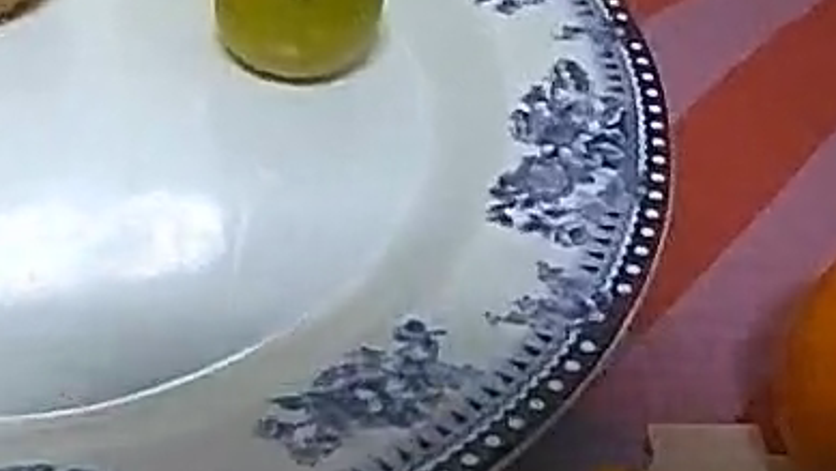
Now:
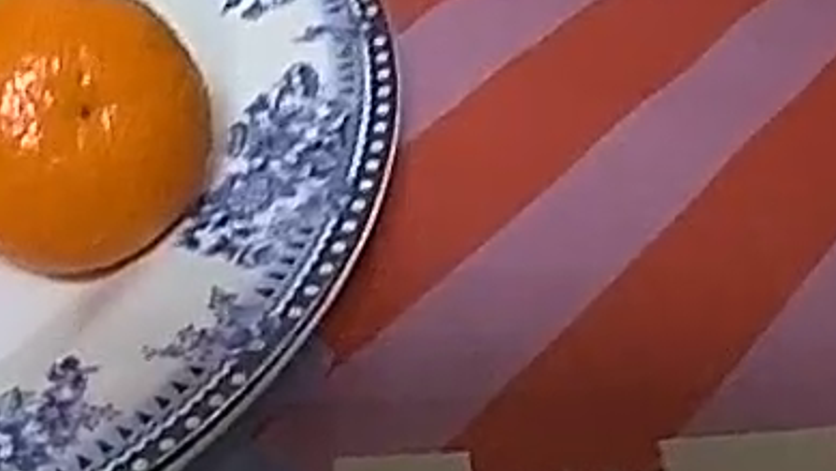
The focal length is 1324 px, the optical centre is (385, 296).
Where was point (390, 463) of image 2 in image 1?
[692, 430]
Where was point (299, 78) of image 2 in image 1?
[568, 73]
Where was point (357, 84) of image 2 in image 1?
[626, 84]
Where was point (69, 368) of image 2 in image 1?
[415, 330]
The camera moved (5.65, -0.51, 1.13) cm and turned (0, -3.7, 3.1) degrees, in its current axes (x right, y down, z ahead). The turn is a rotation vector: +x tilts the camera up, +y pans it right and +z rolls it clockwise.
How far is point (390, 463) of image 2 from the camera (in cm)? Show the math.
Match in image 1: (692, 430)
Lens distortion: small
With the camera's turn undone = (692, 430) rotated by (0, 3.7, -3.1) degrees = (791, 413)
Disparity in x = 791 − 390 = 401 px
Pixels from centre = 791 − 385 = 406 px
Depth = (focal length × move right − pixels from centre × move ahead) ÷ disparity = (1324 × 5.65 − 406 × 1.13) ÷ 401 = (7480.6 − 458.78) ÷ 401 = 7021.82 ÷ 401 = 17.5 cm
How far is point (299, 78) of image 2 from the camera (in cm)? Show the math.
Match in image 1: (568, 73)
Lens distortion: small
With the camera's turn undone = (568, 73) rotated by (0, 3.7, -3.1) degrees = (643, 59)
Disparity in x = 643 − 299 = 344 px
Pixels from centre = 643 − 385 = 258 px
Depth = (focal length × move right − pixels from centre × move ahead) ÷ disparity = (1324 × 5.65 − 258 × 1.13) ÷ 344 = (7480.6 − 291.54) ÷ 344 = 7189.06 ÷ 344 = 20.9 cm
